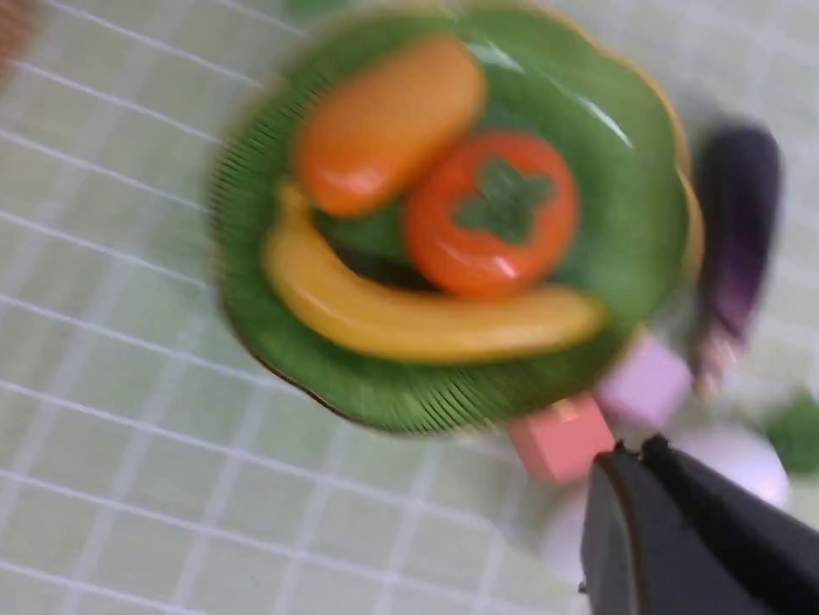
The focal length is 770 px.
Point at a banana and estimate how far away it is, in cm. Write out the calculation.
Pixel: (415, 327)
Endpoints: (265, 244), (546, 351)
Span in the image = √((546 − 265)² + (351 − 244)²) = 301 px
Actual span ≈ 13.2 cm
Depth = focal length × actual span / span in the image = 770 × 13.2 / 301 = 33.8 cm
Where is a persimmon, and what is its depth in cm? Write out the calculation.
Pixel: (490, 220)
Endpoints: (429, 280), (560, 155)
Span in the image = √((560 − 429)² + (280 − 155)²) = 181 px
Actual span ≈ 7.9 cm
Depth = focal length × actual span / span in the image = 770 × 7.9 / 181 = 33.6 cm
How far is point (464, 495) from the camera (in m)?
0.389
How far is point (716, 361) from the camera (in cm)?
37.5
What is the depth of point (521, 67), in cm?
36.8
